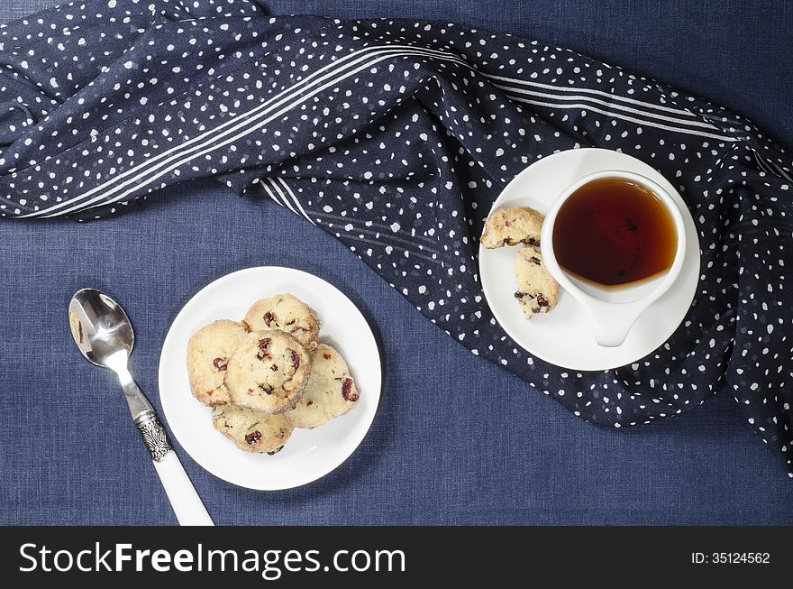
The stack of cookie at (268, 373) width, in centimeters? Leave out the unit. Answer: 10.9
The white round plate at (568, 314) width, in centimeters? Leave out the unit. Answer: 13.7
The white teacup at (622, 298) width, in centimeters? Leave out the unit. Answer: 7.8
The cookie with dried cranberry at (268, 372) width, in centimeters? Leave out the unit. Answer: 5.6
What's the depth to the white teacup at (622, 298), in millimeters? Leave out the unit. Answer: 670
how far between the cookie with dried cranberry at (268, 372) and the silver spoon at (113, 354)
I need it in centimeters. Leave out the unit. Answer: 12.2
